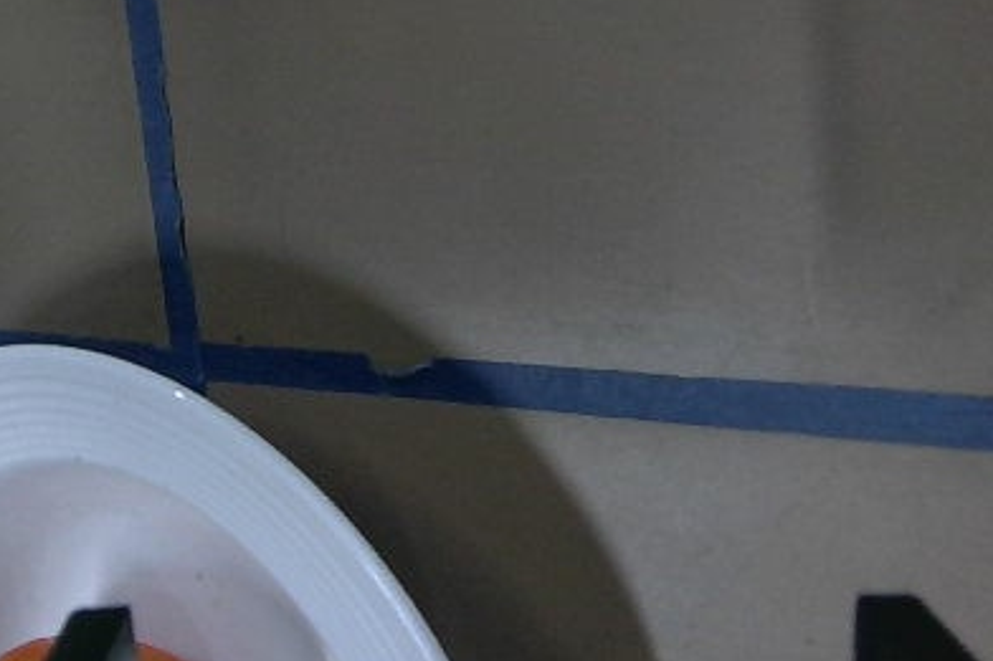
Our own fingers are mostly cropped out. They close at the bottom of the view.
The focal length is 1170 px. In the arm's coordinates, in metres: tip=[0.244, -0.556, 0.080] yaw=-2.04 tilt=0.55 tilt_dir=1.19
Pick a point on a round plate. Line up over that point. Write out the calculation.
Round plate: at (36, 482)
Spot straight below the gripper: (682, 452)
Error right in the picture ≈ -0.157 m
Error up in the picture ≈ -0.028 m
Picture right, in the arm's axes = (cos(yaw), sin(yaw)) = (cos(-2.04), sin(-2.04)) = (-0.452, -0.892)
Picture up, in the arm's axes = (-sin(yaw), cos(yaw)) = (0.892, -0.452)
Move = error right * picture right + error up * picture up = -0.157 * (-0.452, -0.892) + (-0.028) * (0.892, -0.452) = (0.046, 0.153) m
Goal = tip + move = (0.244, -0.556) + (0.046, 0.153) = (0.290, -0.403) m
Length of the move = sqrt(0.046^2 + 0.153^2) = 0.160 m
Lined up to begin with (within 0.02 m)? 0.160 >= 0.02, so no
